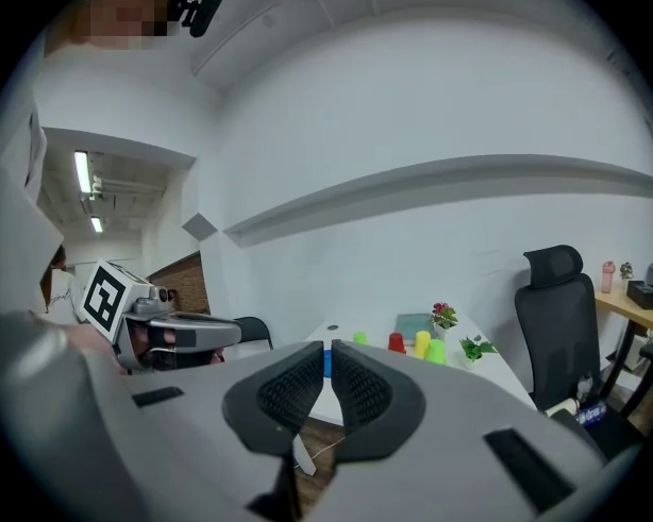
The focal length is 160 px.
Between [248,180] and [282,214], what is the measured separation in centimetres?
32.7

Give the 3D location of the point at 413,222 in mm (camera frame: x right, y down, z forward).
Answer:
(425, -190, 725)

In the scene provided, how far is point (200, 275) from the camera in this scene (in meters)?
1.687

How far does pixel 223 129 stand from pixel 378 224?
156.5 cm

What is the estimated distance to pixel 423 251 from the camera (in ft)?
2.349

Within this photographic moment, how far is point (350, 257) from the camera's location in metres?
0.875

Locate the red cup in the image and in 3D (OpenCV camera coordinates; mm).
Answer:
(397, 340), at (245, 277, 497)

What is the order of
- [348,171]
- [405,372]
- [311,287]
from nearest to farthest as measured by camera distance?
[405,372], [348,171], [311,287]

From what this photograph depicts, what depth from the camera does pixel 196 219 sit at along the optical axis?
39.80 inches

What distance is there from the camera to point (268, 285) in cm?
114.7

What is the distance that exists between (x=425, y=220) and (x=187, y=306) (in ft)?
10.242

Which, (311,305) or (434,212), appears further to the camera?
(311,305)

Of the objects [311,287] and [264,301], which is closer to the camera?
[311,287]

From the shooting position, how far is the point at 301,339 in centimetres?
106.8

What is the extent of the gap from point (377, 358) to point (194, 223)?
149.8cm

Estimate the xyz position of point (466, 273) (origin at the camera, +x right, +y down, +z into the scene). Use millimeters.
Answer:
(678, 59, 634)

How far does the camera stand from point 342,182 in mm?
690

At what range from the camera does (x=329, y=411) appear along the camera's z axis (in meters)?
0.346
